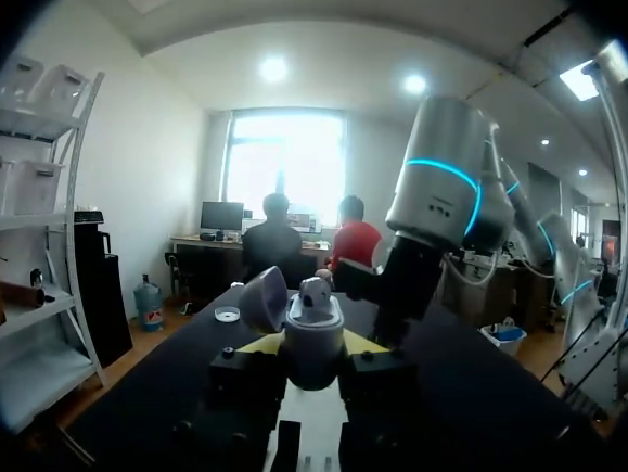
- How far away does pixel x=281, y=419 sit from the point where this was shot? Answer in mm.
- 195mm
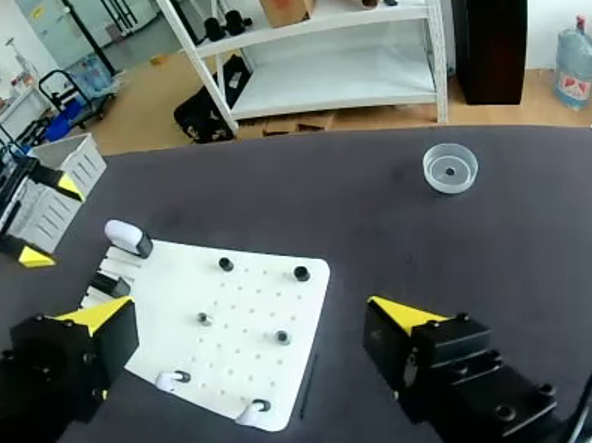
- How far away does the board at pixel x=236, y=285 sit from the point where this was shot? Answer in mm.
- 302mm
